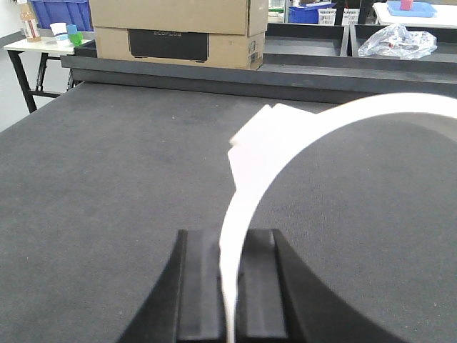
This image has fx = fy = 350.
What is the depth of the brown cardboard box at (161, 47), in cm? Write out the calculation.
Real span ≈ 50.4 cm
Edges: (97, 45), (263, 51)
Apparent span = sqrt((263 - 97)^2 + (51 - 45)^2) = 166 px
Depth = focal length * real span / apparent span = 350 * 50.4 / 166 = 106.3 cm
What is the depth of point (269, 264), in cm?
9.4
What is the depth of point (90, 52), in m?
1.178
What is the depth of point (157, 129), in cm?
85.3
